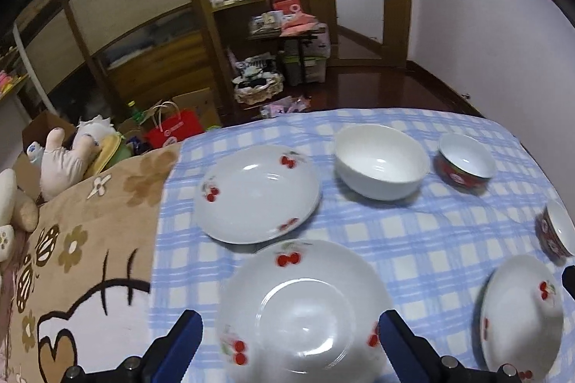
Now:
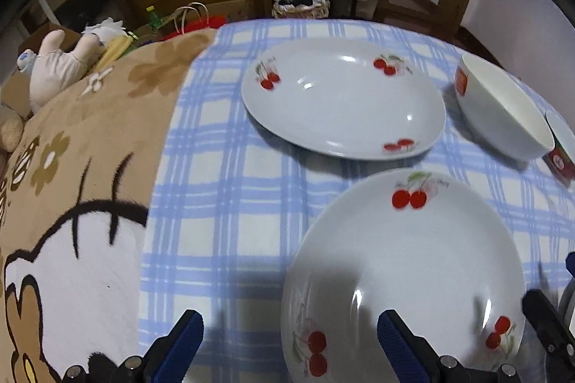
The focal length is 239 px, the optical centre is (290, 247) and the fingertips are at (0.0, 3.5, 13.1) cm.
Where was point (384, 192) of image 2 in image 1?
[269, 259]
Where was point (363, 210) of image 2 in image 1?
[258, 272]
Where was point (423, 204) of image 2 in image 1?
[299, 259]
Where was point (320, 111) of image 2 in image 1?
[241, 211]
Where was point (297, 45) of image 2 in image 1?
[229, 159]
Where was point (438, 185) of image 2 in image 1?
[305, 246]
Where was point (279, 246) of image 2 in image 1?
[218, 298]
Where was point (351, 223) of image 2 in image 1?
[253, 280]
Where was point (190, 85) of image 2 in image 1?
[166, 201]
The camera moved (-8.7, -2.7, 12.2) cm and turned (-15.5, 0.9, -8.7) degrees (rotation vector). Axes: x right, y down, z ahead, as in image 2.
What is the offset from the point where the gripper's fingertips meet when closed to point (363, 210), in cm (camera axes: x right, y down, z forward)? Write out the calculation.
Same point in image 1: (258, 272)
Lens distortion: small
Without the rotation = (258, 272) rotated by (15.5, -0.9, 8.7) degrees = (255, 202)
Disparity in x = 255 − 363 = -108 px
Pixels from centre = 255 − 290 = -35 px
Depth = (focal length × move right − pixels from centre × move ahead) ÷ disparity = (239 × (-8.7) − (-35) × 12.2) ÷ (-108) = (-2079.3 − (-427)) ÷ (-108) = -1652.3 ÷ (-108) = 15.3 cm
Right of the camera ≈ 4.9 cm
Down from the camera ≈ -2.4 cm
From the fingertips = (right, down, depth) − fingertips = (4.9, -2.4, 15.3) − (0.0, 3.5, 13.1) = (4.9, -5.9, 2.2) cm
Is that point where the fingertips would close? no
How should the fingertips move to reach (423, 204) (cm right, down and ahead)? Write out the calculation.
Same point in image 1: (299, 259)
Lens distortion: too large to triangulate
Depth by eye ≈ 15.0 cm
Right of the camera ≈ 9.5 cm
Down from the camera ≈ -3.1 cm
From the fingertips = (right, down, depth) − fingertips = (9.5, -3.1, 15.0) − (0.0, 3.5, 13.1) = (9.5, -6.6, 1.9) cm
Is that point where the fingertips would close? no
